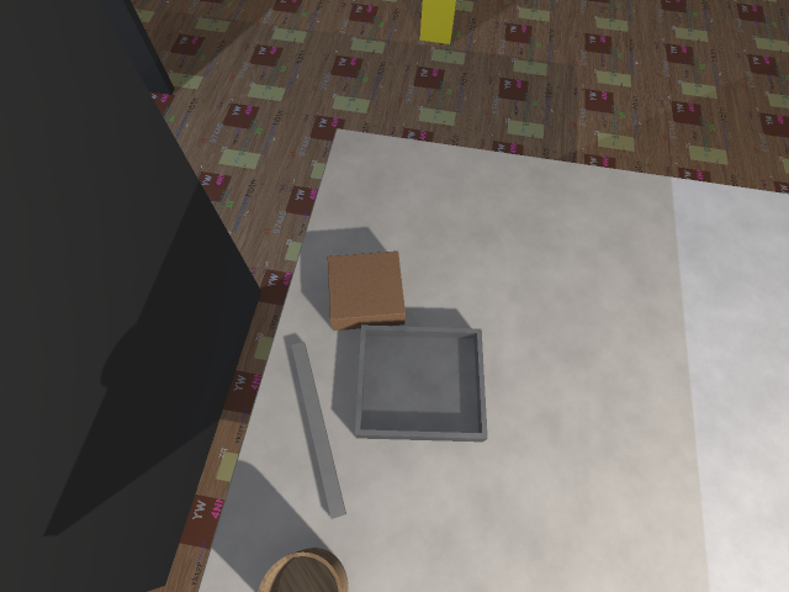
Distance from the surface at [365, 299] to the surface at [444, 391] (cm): 14.9 cm
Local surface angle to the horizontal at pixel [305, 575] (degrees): 0 deg
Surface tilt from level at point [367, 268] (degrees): 0 deg
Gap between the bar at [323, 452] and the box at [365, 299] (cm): 3.9 cm
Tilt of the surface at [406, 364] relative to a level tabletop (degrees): 0 deg
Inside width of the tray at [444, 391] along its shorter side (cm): 12.0 cm
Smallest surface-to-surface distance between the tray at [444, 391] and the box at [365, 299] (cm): 0.6 cm
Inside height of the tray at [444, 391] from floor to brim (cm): 2.1 cm
